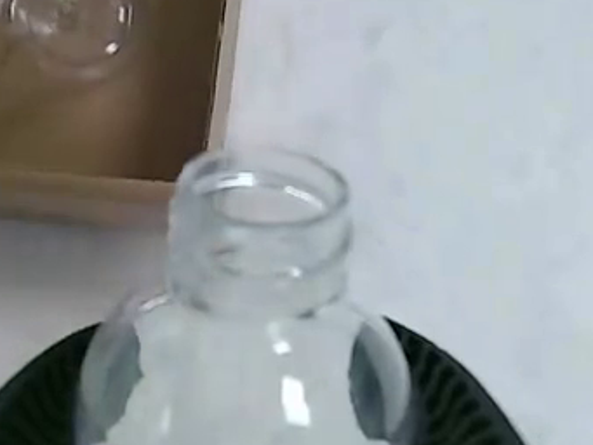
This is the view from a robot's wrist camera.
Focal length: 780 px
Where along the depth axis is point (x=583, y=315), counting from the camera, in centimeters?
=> 21.9 cm.
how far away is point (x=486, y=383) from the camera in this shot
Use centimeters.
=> Around 21.5 cm.
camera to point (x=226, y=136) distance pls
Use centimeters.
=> I'd say 22.5 cm.
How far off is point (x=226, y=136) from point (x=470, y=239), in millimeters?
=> Just about 75 mm.
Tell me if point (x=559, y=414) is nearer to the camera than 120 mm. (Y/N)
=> N
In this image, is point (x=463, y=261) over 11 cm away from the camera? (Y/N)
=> Y
